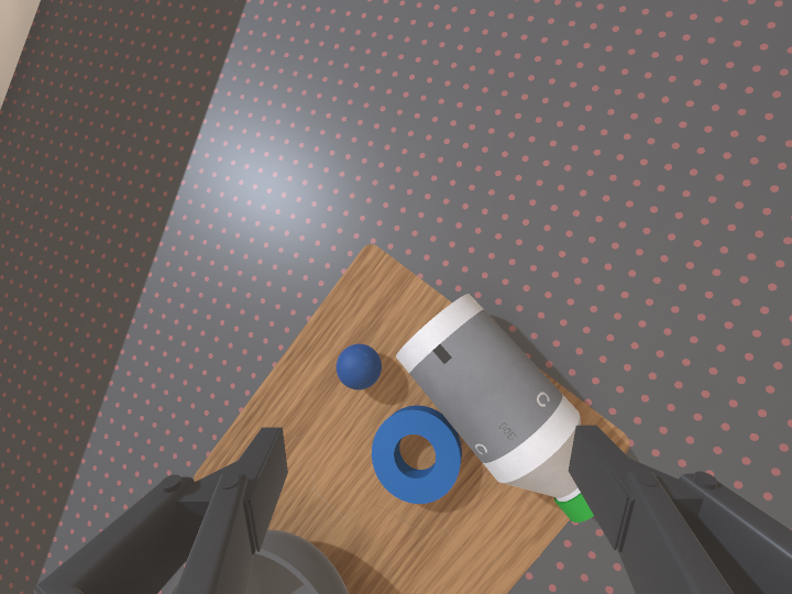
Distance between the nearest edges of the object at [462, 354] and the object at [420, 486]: 1.0 cm
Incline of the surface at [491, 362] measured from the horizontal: 26°
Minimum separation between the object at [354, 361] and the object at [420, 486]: 2.7 cm
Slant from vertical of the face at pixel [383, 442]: 90°
